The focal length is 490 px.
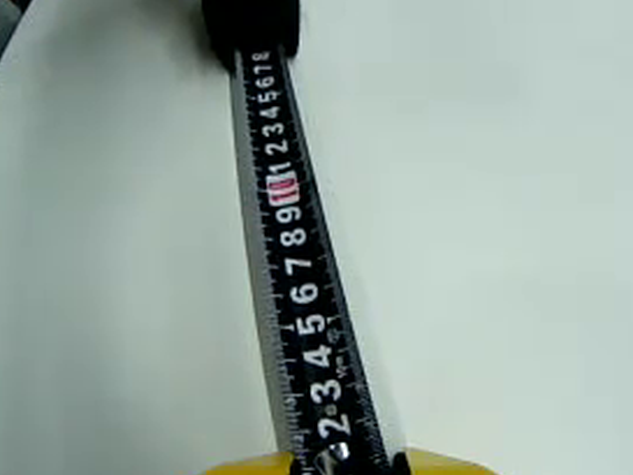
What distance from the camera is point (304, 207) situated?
166 mm

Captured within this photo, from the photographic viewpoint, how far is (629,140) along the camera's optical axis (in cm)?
18.8

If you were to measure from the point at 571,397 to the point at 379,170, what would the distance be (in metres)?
0.108

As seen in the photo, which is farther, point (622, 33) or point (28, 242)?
point (622, 33)

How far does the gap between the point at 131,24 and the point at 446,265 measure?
231mm

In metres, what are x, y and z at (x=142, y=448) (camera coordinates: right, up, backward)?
(-0.053, -0.065, -0.135)

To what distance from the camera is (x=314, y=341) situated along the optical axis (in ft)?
0.446

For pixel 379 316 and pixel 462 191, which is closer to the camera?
pixel 379 316

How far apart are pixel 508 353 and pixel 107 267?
0.466 feet

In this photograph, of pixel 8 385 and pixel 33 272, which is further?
pixel 33 272

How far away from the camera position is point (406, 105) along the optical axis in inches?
8.04

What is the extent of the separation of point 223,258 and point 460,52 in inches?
6.02

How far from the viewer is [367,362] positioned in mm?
145

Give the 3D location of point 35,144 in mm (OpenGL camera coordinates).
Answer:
(-138, 44, -211)

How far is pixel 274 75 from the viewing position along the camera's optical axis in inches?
7.95

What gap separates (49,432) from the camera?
0.137 meters

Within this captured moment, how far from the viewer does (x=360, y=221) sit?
17.4cm

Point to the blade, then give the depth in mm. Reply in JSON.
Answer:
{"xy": [300, 281], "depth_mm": 149}
